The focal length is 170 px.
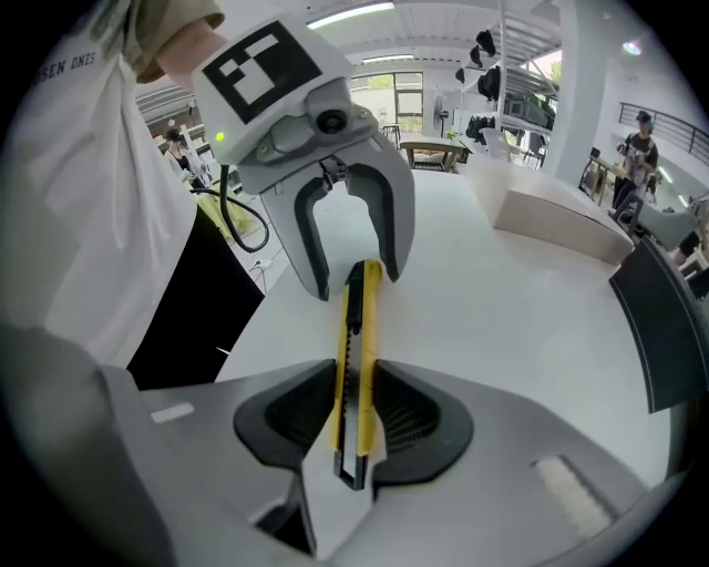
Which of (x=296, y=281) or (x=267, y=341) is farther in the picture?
(x=296, y=281)

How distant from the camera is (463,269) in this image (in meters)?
0.15

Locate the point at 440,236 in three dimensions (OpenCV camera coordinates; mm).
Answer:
(100, -52, 191)

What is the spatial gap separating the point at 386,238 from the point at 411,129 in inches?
225.58

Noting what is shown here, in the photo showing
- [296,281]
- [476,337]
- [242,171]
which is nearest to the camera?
[242,171]

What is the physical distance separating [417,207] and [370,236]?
10.0 centimetres

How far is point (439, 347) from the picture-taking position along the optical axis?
0.372 ft

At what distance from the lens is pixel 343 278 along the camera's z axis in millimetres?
167

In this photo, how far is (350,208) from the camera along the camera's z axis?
26.0cm

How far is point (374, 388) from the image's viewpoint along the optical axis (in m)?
0.10

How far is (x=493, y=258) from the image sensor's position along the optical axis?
0.517 feet

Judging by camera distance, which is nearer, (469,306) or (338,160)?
(338,160)

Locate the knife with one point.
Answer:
(358,356)

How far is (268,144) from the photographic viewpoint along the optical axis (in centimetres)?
8.1

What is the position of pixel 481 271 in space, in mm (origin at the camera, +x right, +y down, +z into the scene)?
(125, -7, 149)

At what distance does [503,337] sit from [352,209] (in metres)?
0.25

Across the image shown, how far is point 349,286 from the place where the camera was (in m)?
0.14

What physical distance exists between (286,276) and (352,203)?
173mm
